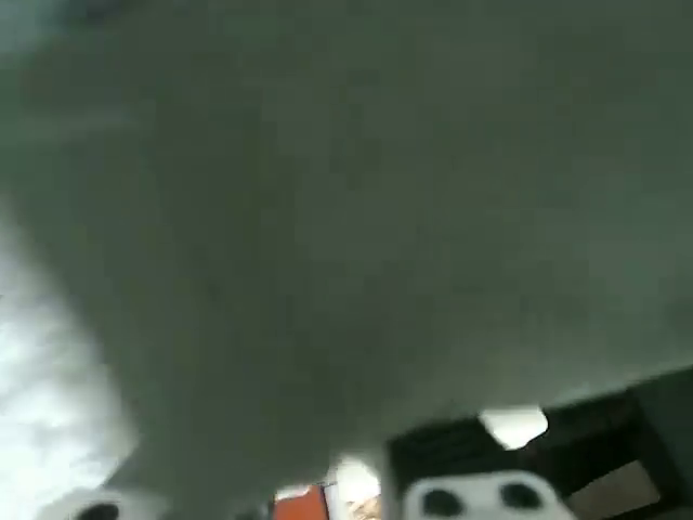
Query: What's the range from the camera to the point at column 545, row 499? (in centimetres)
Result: 7.2 cm
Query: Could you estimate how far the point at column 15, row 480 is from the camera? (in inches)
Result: 5.1 in
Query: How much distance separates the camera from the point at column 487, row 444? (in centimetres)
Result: 8.6 cm
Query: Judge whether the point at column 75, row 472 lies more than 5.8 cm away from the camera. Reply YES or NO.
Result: YES
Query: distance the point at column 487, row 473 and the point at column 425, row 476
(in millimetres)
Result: 10 mm
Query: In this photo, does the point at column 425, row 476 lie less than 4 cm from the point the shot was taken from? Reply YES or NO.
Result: NO
